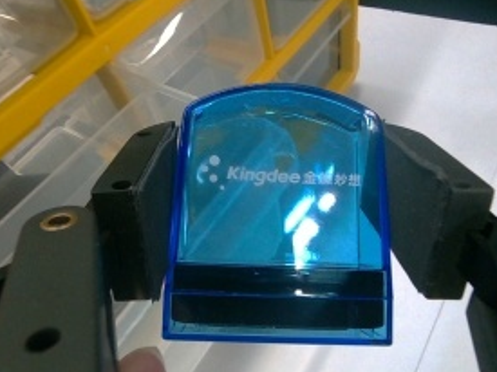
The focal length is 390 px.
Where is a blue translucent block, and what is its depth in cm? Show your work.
Pixel: (279, 273)
Edge pixels: (277, 342), (283, 85)
Size in the image = √((283 - 277)² + (342 - 85)²) = 257 px
Physical size ≈ 6.4 cm
Distance = focal length × physical size / size in the image = 390 × 6.4 / 257 = 9.7 cm
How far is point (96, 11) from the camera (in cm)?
17.1
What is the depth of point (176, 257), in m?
0.09
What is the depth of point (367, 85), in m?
0.43
